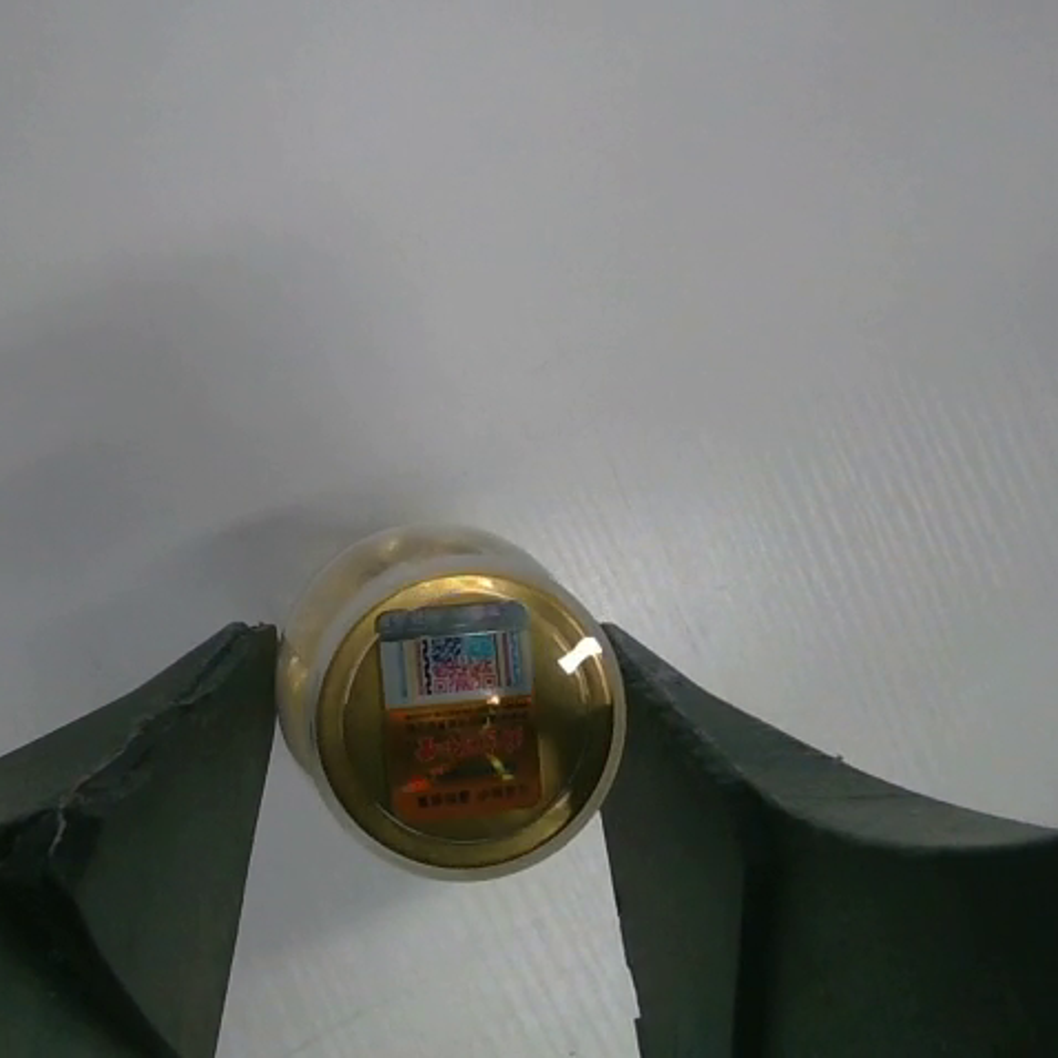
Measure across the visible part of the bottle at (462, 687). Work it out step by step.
True span ≈ 3.9 cm
Edges: (336, 814), (560, 590)
Span in pixels = sqrt((560 - 336)^2 + (814 - 590)^2) = 317 px
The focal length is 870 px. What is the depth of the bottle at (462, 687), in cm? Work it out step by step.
Depth = focal length * true span / span in pixels = 870 * 3.9 / 317 = 10.7 cm
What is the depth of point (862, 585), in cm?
20.9
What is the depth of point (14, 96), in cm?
18.8
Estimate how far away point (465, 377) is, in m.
0.20
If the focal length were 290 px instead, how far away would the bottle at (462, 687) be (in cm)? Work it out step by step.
Depth = focal length * true span / span in pixels = 290 * 3.9 / 317 = 3.6 cm
